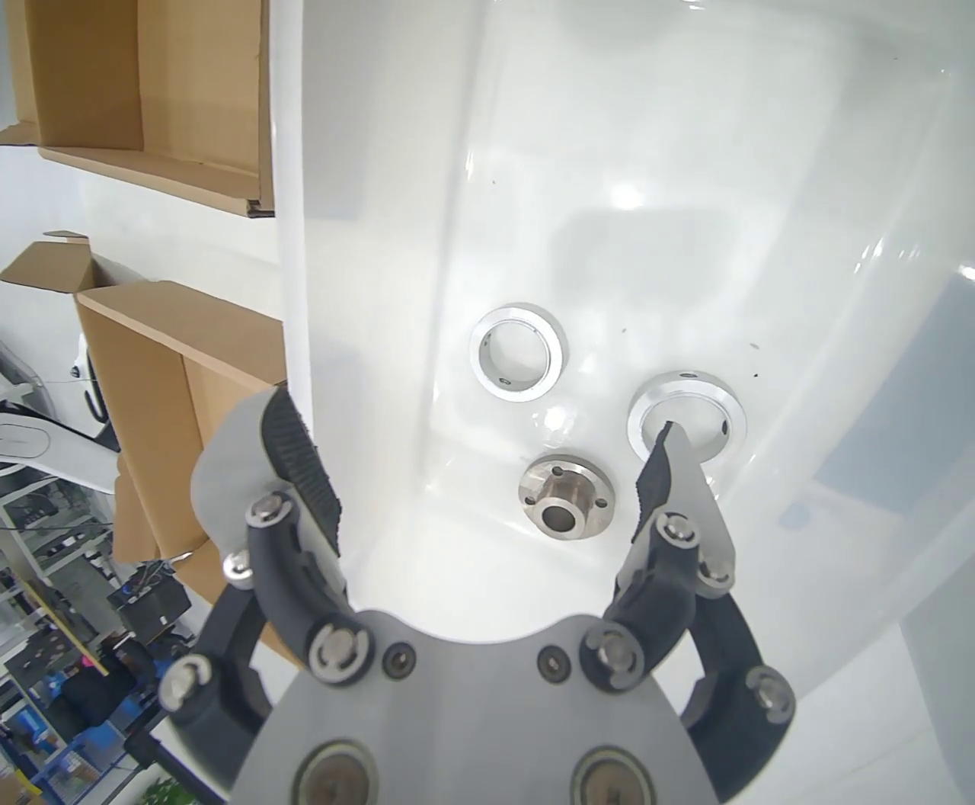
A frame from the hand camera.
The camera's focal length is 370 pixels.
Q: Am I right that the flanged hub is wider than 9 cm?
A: no
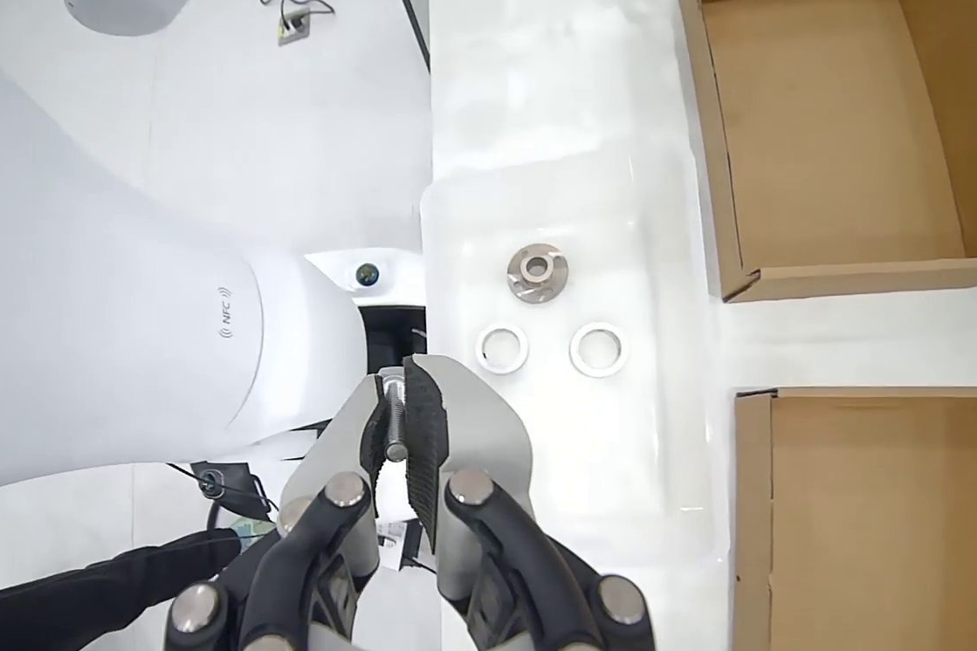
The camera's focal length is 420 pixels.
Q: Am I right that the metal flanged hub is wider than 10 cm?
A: no
